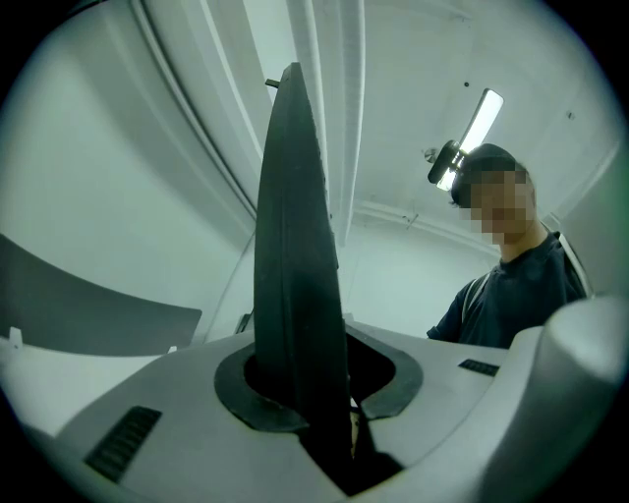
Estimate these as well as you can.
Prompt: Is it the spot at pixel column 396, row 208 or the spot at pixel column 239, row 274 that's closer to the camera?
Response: spot at pixel column 239, row 274

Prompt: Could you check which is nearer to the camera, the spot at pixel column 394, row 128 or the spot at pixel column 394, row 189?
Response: spot at pixel column 394, row 128

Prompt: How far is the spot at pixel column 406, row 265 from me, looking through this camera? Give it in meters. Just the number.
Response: 2.00

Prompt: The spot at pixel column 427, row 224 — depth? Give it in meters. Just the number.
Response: 2.09

